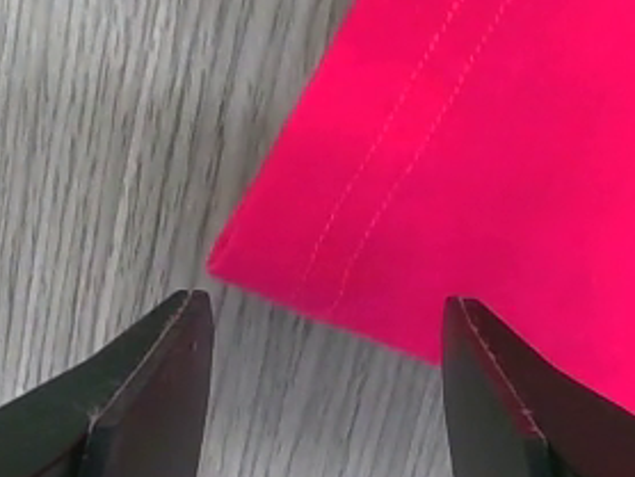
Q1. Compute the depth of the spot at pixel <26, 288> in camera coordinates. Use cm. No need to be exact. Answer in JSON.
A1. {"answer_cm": 16}

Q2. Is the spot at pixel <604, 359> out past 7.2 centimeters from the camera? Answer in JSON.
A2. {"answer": true}

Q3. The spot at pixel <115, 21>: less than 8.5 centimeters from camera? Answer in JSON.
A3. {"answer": false}

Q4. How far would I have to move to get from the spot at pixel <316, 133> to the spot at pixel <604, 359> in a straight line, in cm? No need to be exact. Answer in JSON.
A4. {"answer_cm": 7}

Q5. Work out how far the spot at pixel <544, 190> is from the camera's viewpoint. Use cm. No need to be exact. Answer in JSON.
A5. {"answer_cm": 16}

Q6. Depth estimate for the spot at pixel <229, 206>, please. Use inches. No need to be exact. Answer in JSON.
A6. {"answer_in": 6}

